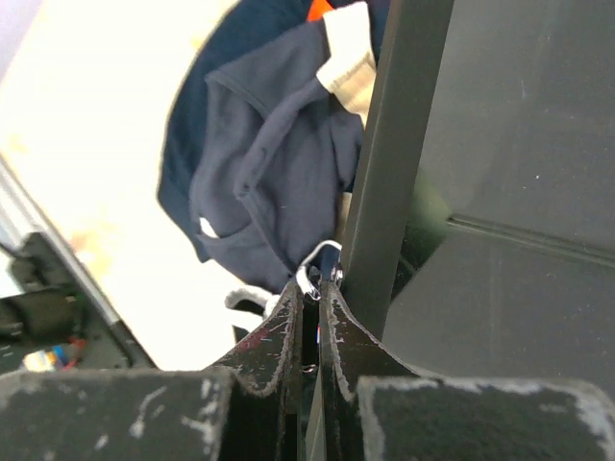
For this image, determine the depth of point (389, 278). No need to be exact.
15 centimetres
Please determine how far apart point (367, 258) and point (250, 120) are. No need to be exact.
22 centimetres
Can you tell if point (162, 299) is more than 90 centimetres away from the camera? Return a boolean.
false
